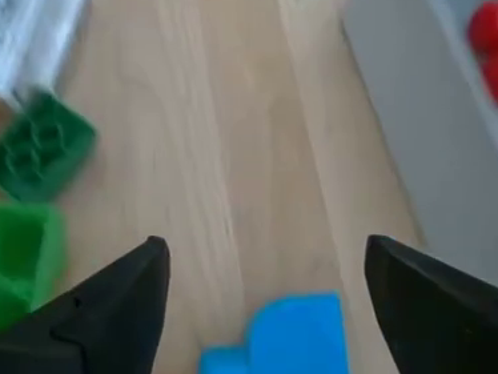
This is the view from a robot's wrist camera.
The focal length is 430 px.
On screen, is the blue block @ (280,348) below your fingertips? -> Yes.
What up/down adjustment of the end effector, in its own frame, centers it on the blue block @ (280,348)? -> You'd move 0.06 meters down.
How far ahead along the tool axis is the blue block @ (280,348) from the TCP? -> 0.03 meters in the pointing direction.
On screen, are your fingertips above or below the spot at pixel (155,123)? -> In the photo, the fingertips are below the spot at pixel (155,123).
